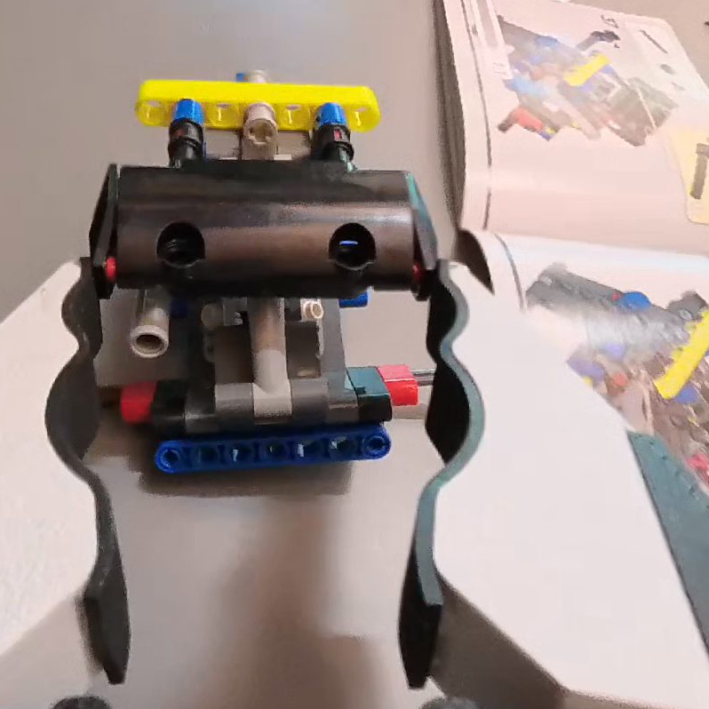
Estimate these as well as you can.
Work out how far the spot at pixel (227, 657) is from the camera's viewpoint. A rough figure will do.

roughly 16 centimetres

Is the separation between the spot at pixel (441, 84) and the camera under 41 centimetres?

yep

Estimate the distance from the camera to the spot at pixel (112, 473). A rough figure will do.

roughly 17 centimetres

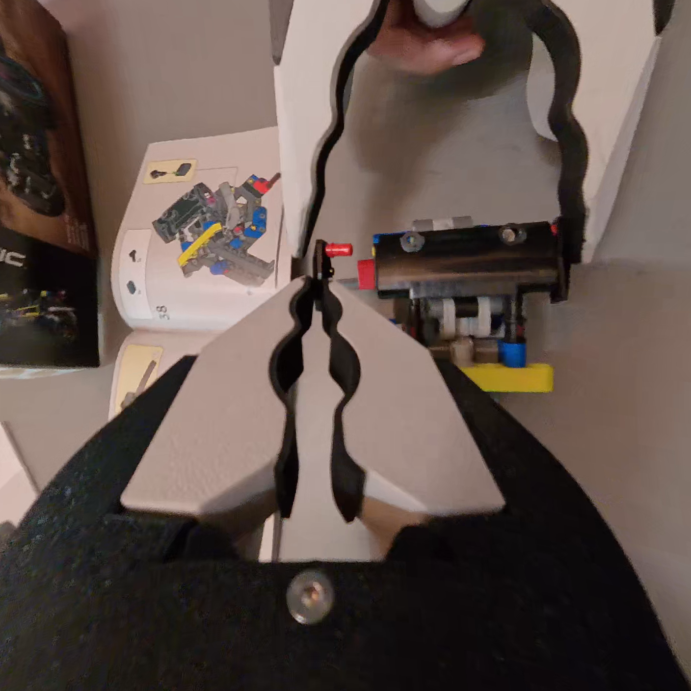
Work out how far the bench at (659, 465) is from the camera's viewpoint. A rough figure will do.

roughly 18 centimetres

Is the separation between the open instruction booklet at (200, 230) and the camera under 30 centimetres?

yep

Estimate the distance from the camera to the brick-built assembly at (465, 292). A rough figure will do.

roughly 13 centimetres

